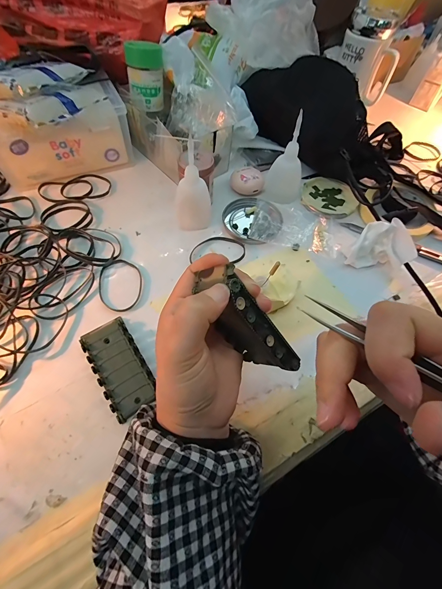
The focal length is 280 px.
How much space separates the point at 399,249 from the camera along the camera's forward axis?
0.327 meters

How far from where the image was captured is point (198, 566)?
0.508ft

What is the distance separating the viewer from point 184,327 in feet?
0.503

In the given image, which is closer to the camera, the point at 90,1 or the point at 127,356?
the point at 127,356

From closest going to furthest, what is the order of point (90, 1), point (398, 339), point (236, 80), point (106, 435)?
point (398, 339) → point (106, 435) → point (90, 1) → point (236, 80)

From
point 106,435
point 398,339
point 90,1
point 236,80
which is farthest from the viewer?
point 236,80

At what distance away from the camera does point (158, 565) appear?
14.2 cm

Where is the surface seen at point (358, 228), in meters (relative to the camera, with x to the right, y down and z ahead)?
(0.189, -0.091, 0.379)

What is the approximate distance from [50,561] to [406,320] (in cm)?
26.8

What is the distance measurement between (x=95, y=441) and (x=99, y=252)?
0.683ft

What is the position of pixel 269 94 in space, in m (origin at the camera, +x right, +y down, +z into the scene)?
(0.073, -0.301, 0.416)

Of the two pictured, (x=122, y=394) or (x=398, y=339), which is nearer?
(x=398, y=339)

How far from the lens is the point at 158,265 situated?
334 mm

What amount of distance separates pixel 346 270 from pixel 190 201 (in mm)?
208

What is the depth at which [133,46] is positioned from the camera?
1.165 feet

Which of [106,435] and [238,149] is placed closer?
[106,435]

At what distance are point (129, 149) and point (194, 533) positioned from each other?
1.482ft

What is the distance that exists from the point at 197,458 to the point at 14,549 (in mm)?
160

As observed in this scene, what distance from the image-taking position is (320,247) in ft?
1.154

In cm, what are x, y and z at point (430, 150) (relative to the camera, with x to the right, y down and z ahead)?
(37.2, -25.5, 49.2)

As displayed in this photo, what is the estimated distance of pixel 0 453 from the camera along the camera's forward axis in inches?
8.93

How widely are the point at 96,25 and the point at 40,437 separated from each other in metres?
0.502

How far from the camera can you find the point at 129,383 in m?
0.248
